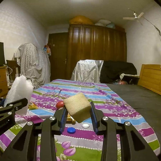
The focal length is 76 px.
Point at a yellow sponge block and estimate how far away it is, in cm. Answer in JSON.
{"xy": [77, 107], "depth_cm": 9.6}
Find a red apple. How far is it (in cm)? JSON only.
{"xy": [59, 104], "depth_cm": 43.8}
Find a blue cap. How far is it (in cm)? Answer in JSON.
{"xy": [71, 130], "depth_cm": 28.6}
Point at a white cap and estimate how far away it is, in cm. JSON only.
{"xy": [85, 125], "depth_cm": 33.8}
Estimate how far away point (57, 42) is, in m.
2.501
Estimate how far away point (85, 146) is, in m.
0.217
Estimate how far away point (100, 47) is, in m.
2.053
